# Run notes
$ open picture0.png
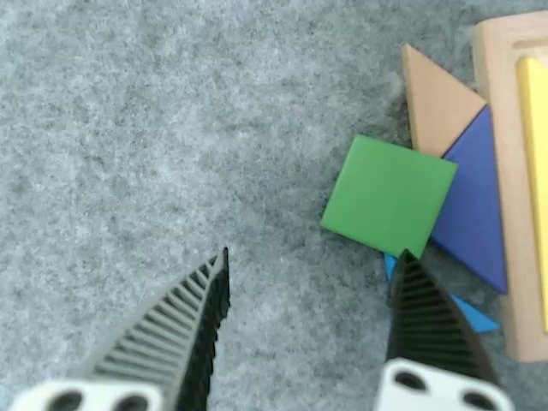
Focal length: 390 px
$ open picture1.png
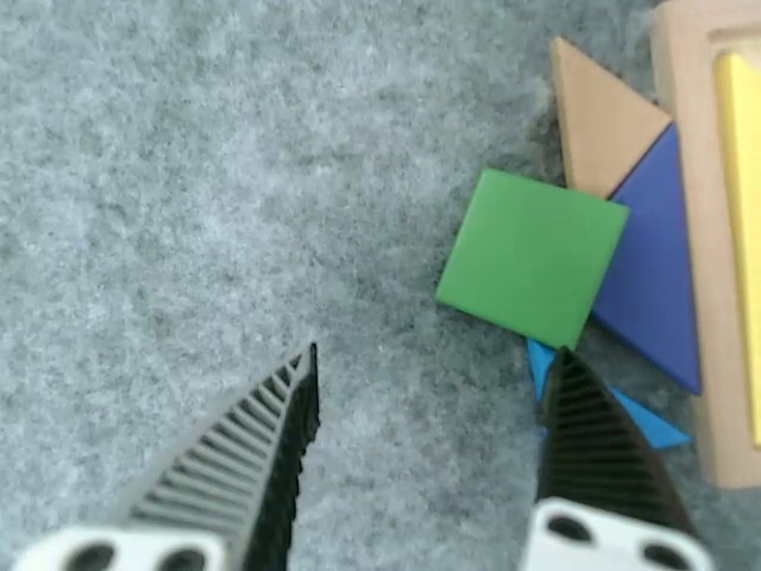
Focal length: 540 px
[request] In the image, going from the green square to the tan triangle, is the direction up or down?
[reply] up
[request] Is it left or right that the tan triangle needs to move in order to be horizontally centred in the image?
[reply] left
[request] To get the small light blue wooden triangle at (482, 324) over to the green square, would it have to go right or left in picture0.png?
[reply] left
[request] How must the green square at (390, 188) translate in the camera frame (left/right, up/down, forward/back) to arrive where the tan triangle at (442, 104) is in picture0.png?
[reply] 19mm to the right, then 29mm up, then 6mm forward
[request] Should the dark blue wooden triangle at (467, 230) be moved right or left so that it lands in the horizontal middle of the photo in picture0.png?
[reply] left
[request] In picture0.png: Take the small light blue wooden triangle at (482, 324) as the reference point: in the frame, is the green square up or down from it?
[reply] up
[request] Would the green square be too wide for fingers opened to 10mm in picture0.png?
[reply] yep
